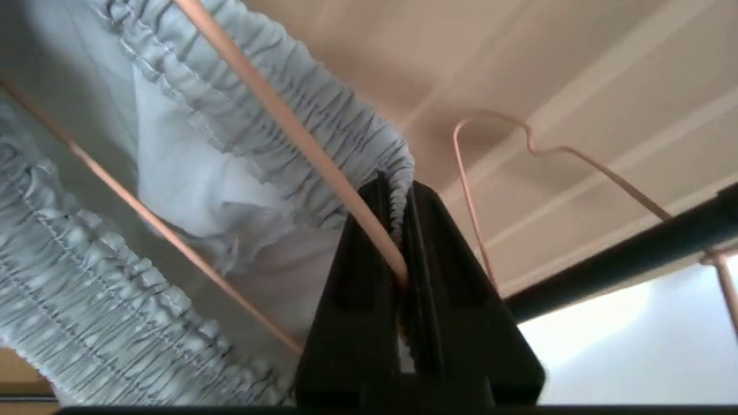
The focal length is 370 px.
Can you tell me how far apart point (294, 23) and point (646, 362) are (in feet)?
3.176

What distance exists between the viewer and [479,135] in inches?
20.44

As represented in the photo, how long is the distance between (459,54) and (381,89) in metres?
0.094

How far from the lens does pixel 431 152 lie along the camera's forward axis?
1.776 ft

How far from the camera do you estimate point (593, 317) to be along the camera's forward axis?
899 millimetres

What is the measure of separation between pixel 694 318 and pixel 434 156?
0.673 m

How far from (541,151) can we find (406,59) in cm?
28.5

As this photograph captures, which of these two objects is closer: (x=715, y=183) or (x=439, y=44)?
(x=439, y=44)

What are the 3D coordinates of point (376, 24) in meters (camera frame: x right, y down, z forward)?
(0.009, -0.181, 0.367)

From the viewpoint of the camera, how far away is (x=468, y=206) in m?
0.645

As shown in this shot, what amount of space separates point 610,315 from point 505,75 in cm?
72.1

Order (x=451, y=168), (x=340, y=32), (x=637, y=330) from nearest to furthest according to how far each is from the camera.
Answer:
(x=340, y=32), (x=451, y=168), (x=637, y=330)

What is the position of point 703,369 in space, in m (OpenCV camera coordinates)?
(0.672, 0.323, 0.736)

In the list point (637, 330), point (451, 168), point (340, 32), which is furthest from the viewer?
point (637, 330)

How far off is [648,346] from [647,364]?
0.134 feet

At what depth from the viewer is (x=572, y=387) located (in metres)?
0.923

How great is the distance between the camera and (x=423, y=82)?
0.435 m

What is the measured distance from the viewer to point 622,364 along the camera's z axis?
0.844 m

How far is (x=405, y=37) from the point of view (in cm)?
38.3

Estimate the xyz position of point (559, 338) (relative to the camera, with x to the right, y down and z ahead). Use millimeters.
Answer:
(500, 340, 963)

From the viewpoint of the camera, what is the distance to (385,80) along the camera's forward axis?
425 mm

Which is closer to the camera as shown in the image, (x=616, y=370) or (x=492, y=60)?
(x=492, y=60)

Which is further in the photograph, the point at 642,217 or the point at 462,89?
the point at 642,217
